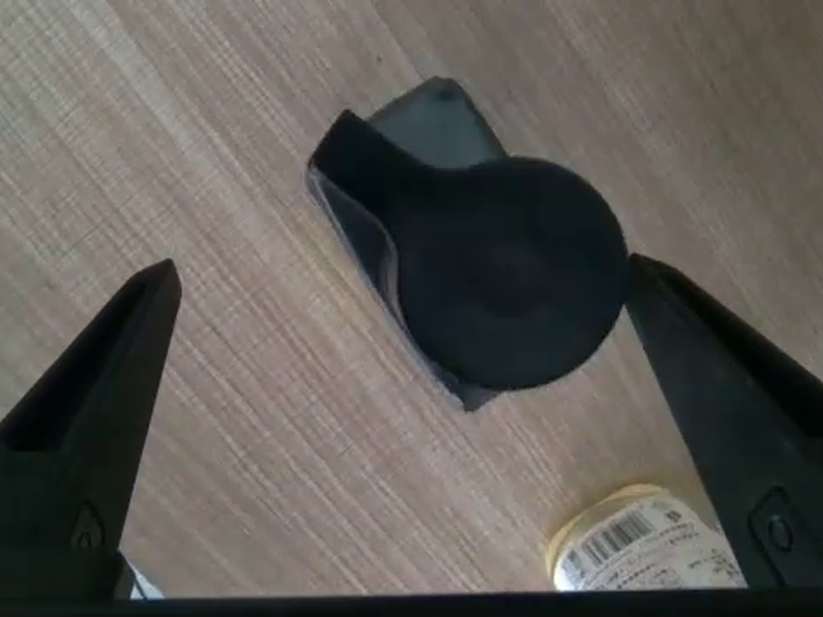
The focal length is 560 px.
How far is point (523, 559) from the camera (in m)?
0.227
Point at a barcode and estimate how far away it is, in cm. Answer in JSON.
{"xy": [631, 528], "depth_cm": 20.8}
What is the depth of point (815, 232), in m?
0.209
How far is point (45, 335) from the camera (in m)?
0.199
